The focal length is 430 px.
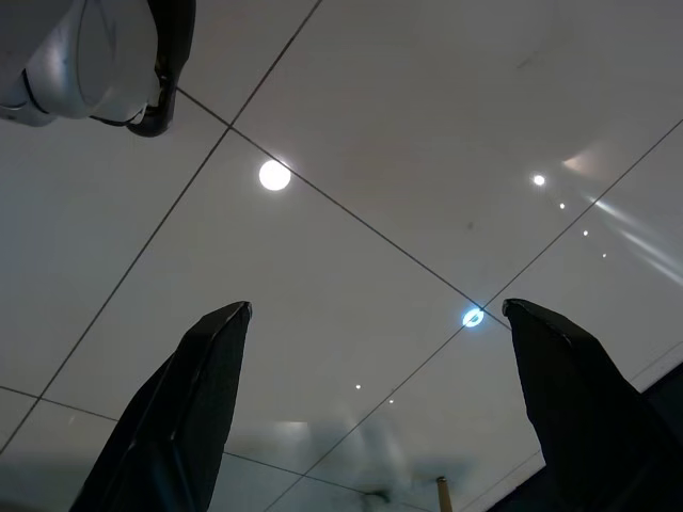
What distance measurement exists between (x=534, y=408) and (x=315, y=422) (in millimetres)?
819

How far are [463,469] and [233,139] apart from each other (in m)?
0.847

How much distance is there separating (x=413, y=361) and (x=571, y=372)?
73.7 centimetres

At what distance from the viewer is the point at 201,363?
0.263 ft

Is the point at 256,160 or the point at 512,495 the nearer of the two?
the point at 256,160

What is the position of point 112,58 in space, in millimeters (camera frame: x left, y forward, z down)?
(117, 219, -98)

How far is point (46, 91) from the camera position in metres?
0.189

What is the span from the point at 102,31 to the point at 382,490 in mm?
988

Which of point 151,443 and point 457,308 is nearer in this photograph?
point 151,443

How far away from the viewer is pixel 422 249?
2.255 feet

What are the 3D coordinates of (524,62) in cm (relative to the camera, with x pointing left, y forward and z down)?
(-24.7, 57.8, -25.3)

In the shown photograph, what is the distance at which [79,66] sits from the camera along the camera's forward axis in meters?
0.193

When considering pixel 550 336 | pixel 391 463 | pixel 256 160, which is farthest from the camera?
pixel 391 463

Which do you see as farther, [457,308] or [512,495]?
[512,495]

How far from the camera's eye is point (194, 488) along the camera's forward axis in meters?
0.076

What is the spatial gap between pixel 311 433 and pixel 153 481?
861 mm

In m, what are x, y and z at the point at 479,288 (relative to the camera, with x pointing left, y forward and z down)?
(-0.239, 0.745, 0.065)

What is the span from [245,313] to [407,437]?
2.776 feet

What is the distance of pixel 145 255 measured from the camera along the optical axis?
61.8 centimetres

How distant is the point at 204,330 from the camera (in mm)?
89

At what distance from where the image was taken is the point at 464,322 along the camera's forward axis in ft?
2.529

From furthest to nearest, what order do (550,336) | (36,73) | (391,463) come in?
(391,463)
(36,73)
(550,336)

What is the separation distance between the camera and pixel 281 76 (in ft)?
1.741
